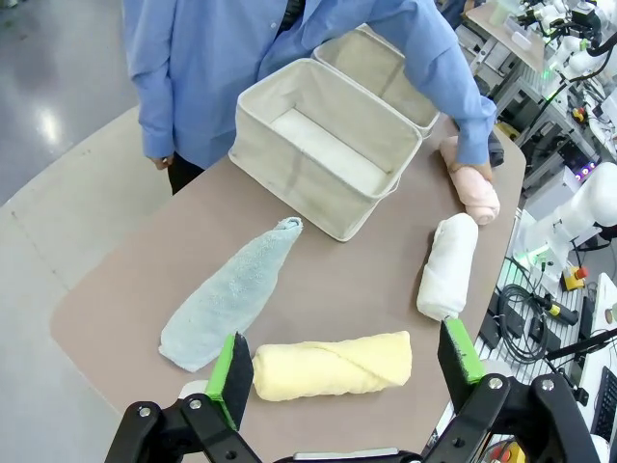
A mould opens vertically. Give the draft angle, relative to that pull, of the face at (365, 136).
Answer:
3°
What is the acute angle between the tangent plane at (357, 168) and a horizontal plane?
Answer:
2°
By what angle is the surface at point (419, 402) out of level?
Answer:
0°
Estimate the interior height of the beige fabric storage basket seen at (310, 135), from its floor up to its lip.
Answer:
13.1 cm
